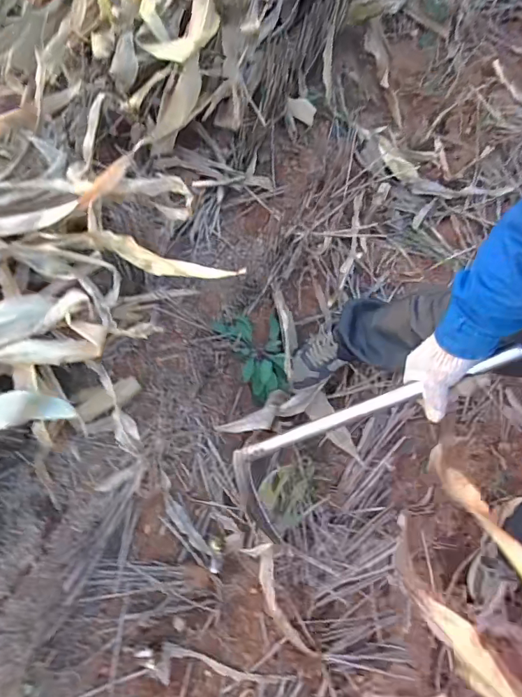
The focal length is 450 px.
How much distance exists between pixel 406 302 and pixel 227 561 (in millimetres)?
675

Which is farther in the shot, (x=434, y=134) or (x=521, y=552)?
(x=434, y=134)

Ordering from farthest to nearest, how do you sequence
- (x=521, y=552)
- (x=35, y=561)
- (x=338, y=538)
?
(x=338, y=538), (x=35, y=561), (x=521, y=552)

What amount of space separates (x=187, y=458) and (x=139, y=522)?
15.9 centimetres

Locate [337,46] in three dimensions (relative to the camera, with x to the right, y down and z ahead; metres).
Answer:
(0.231, -0.919, 1.369)

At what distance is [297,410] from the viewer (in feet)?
3.476

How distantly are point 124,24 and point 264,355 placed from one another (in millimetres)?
870

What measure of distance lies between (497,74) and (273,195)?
103.7cm

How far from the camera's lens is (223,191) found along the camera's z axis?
3.941 ft

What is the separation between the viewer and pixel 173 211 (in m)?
0.960

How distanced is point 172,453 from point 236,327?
0.353m

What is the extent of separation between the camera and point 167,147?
1137mm

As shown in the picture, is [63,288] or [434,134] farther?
[434,134]

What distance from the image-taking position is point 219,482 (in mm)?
985

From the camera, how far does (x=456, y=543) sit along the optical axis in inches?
45.82

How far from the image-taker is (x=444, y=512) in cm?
116.9

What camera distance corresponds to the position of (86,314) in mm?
844

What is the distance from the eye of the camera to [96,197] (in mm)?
864

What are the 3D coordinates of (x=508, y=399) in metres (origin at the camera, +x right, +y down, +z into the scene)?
(0.698, 0.144, 1.307)

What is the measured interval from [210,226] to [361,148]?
55.3 cm

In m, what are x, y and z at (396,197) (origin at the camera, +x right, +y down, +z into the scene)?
(0.410, -0.457, 1.378)

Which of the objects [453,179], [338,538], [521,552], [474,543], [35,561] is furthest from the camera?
[453,179]

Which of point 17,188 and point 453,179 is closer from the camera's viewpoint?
point 17,188
